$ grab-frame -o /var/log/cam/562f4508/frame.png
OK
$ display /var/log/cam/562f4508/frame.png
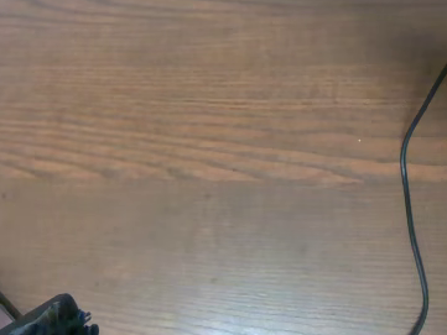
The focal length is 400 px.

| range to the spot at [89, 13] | 52 centimetres |
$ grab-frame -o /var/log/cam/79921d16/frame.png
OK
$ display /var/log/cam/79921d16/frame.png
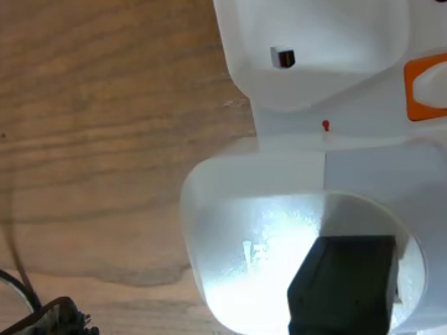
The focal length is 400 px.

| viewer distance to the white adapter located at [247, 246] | 9 centimetres |
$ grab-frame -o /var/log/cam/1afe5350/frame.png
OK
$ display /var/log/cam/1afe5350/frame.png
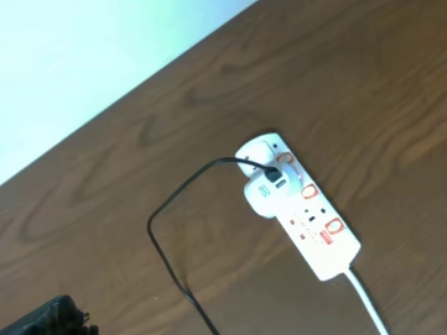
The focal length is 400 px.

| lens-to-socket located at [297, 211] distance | 50 centimetres |
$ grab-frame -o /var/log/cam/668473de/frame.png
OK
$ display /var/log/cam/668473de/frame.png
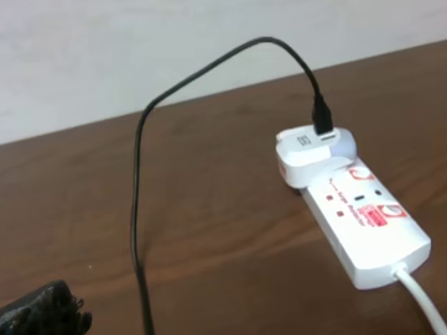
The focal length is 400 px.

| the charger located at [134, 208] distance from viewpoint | 42 centimetres |
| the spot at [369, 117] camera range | 48 centimetres |
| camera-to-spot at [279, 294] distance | 30 centimetres |
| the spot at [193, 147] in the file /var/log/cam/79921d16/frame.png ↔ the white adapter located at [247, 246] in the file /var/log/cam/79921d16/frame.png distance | 7 centimetres |
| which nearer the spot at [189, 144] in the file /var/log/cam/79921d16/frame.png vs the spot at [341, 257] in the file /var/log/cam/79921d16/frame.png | The spot at [341, 257] in the file /var/log/cam/79921d16/frame.png |
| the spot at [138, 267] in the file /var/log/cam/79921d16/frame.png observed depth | 19 centimetres |
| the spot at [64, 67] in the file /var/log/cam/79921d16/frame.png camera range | 17 centimetres |
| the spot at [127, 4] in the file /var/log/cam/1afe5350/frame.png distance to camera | 54 centimetres |
